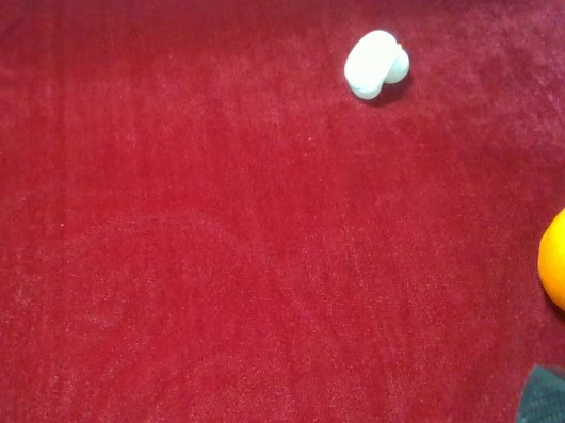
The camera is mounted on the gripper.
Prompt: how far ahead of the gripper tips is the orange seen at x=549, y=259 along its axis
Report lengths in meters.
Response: 0.252 metres.

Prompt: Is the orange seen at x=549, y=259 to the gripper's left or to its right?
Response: Right.

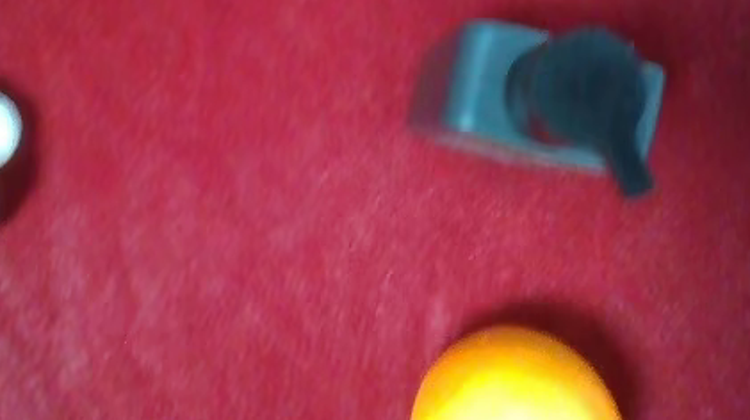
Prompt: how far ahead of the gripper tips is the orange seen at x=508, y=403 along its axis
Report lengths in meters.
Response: 0.178 metres.

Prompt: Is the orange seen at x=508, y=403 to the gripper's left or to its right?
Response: Right.

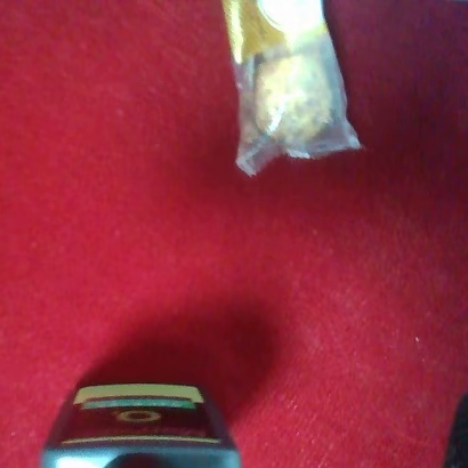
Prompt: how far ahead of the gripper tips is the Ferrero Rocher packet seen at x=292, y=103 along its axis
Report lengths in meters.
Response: 0.178 metres.

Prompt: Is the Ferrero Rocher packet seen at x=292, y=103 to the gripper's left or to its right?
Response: Right.

